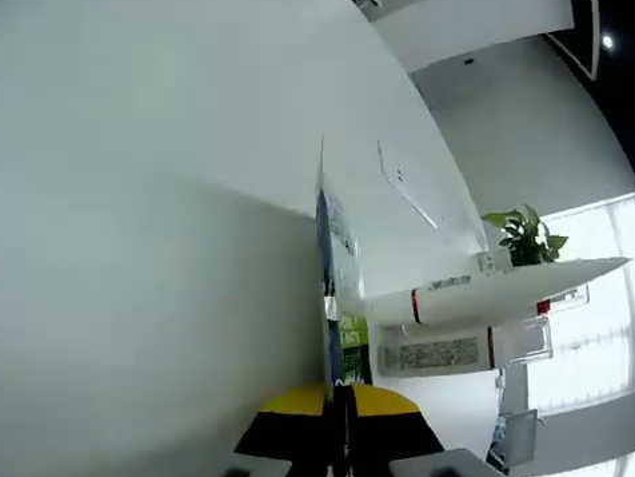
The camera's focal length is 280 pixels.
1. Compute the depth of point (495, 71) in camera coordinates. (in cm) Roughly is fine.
227 centimeters
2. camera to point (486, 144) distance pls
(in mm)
2268 millimeters
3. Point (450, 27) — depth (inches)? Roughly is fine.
67 inches
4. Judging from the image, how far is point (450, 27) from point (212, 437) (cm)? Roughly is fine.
274 centimeters
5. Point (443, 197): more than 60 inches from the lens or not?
No
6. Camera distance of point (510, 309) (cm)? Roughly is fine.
13 centimeters
